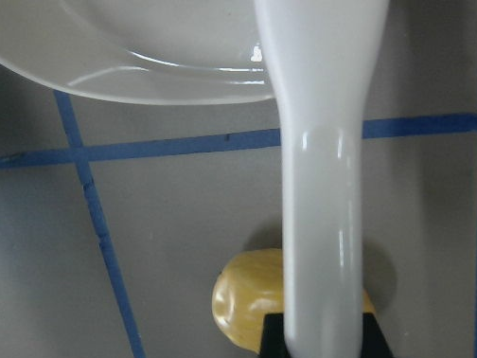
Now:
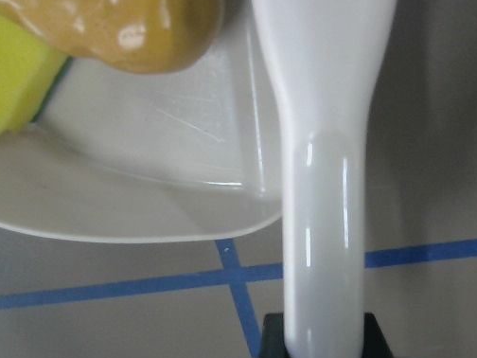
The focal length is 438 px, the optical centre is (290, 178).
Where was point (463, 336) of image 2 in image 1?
out of view
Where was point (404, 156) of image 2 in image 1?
out of view
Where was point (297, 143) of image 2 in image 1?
moved
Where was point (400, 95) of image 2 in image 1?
out of view
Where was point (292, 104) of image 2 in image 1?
moved
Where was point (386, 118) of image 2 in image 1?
out of view
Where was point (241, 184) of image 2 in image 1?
out of view
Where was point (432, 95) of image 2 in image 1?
out of view
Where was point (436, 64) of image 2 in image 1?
hidden
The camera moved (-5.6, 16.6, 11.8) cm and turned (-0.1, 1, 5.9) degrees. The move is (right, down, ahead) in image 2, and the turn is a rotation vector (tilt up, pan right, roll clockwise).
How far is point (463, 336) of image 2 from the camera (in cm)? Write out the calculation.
Match in image 1: out of view, so can't triangulate
Depth ~ 23.0 cm
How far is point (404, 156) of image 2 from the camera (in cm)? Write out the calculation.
Match in image 1: out of view, so can't triangulate
Depth ~ 19.8 cm
